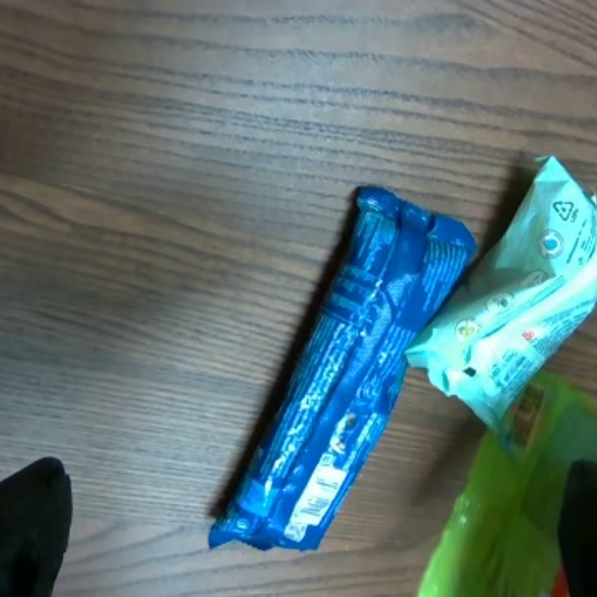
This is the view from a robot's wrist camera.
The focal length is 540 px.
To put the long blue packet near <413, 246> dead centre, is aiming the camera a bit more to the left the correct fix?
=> no
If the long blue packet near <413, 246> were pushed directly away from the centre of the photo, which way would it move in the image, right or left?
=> right
